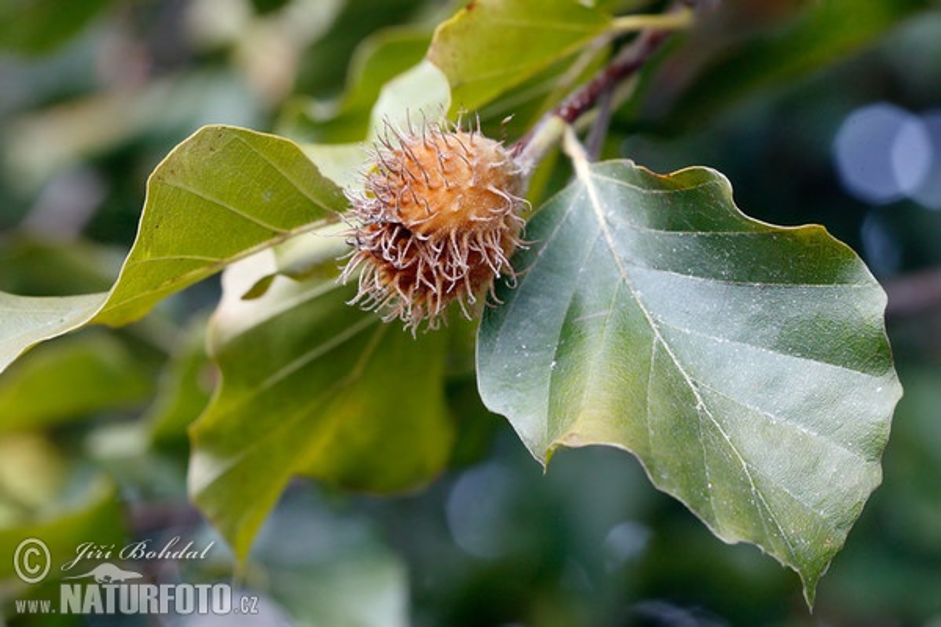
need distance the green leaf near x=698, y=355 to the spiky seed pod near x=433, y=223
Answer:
approximately 0.038 m
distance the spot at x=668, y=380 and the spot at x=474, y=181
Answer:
approximately 0.036 m
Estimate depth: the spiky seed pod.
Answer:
approximately 0.199 m
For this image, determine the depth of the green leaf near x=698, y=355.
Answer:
approximately 0.193 m
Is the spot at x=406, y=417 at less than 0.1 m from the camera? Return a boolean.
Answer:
false
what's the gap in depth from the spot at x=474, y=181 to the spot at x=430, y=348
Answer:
approximately 0.048 m
